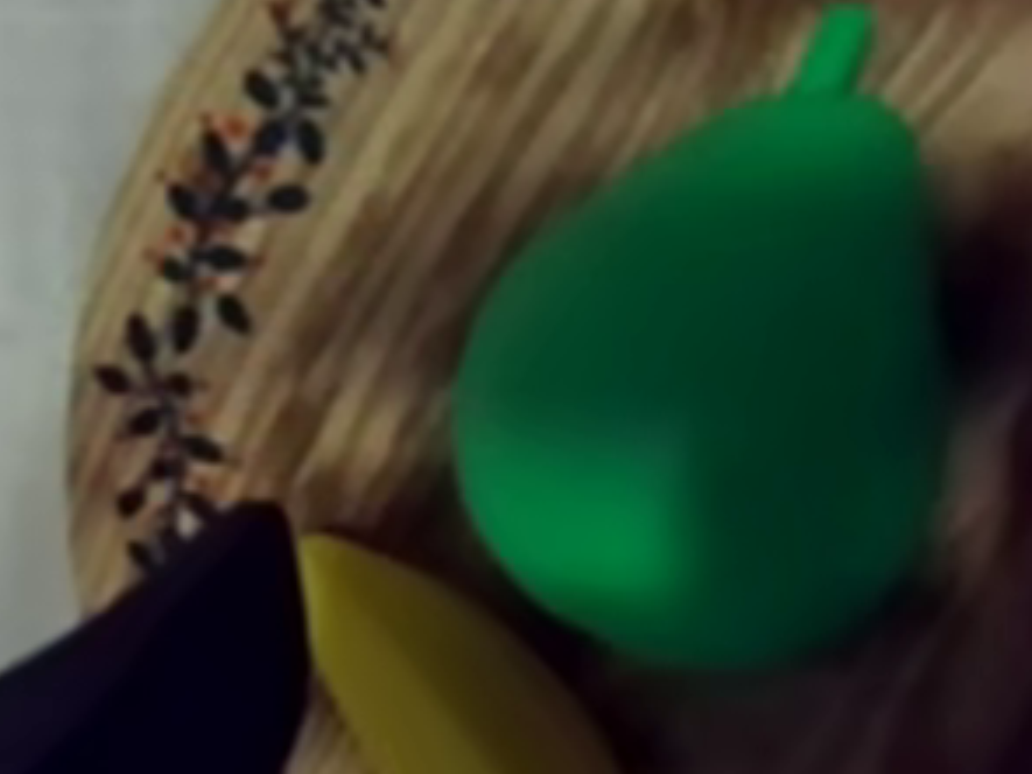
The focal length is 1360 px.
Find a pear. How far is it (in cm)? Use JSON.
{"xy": [704, 369], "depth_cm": 16.3}
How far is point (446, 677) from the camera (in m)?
0.21
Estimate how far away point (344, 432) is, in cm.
23.6
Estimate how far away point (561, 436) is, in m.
0.17
